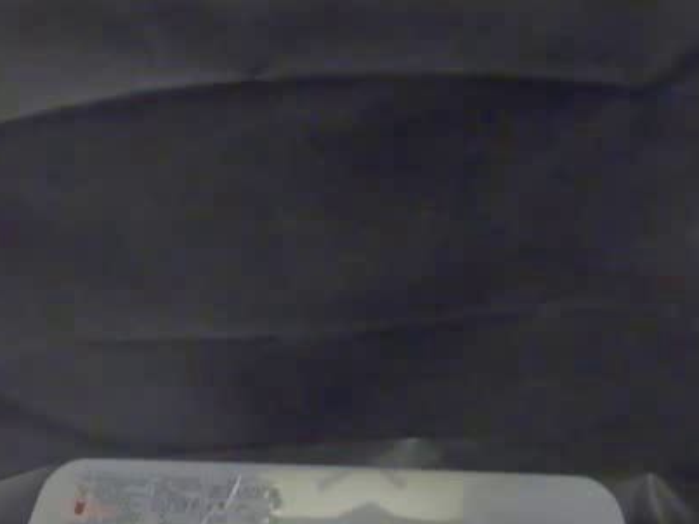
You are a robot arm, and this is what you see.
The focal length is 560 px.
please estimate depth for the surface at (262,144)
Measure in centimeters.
33.4 centimetres.
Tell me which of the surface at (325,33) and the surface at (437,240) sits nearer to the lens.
The surface at (325,33).
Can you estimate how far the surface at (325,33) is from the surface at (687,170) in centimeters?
26.0 centimetres.
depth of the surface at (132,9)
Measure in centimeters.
27.0 centimetres.
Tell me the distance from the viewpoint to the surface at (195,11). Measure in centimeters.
27.6 centimetres.
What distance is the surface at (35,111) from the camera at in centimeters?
30.6 centimetres.
